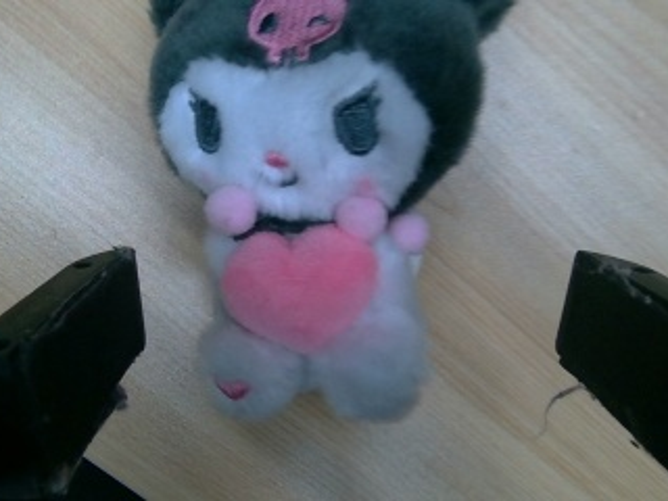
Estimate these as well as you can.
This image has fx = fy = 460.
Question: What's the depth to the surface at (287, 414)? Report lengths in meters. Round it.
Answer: Roughly 0.14 m

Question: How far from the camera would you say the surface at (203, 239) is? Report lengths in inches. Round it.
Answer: Roughly 5 in

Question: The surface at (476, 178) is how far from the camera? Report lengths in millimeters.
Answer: Roughly 139 mm

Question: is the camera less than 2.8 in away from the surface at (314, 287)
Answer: No

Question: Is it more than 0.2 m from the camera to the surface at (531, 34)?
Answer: No

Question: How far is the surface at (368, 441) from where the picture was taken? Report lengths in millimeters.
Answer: Roughly 148 mm

